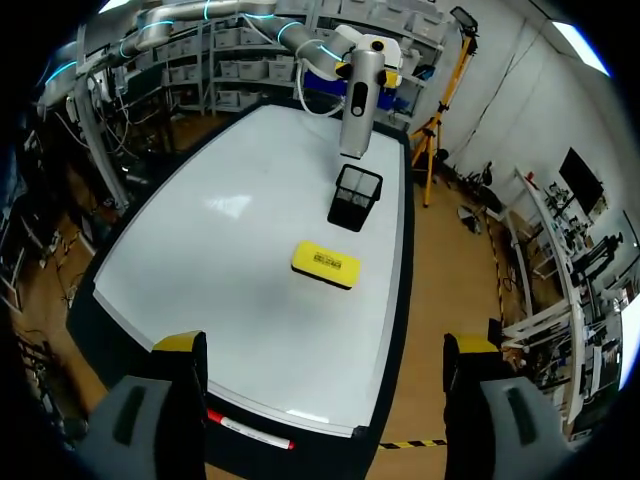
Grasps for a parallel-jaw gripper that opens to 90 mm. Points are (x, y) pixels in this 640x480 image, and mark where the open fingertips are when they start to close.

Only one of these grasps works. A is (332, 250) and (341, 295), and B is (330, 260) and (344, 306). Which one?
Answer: A

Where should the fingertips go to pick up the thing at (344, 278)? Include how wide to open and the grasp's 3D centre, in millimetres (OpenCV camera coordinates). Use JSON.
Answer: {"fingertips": [[308, 286], [320, 243]], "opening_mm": 87, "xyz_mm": [-18, 32, 358]}

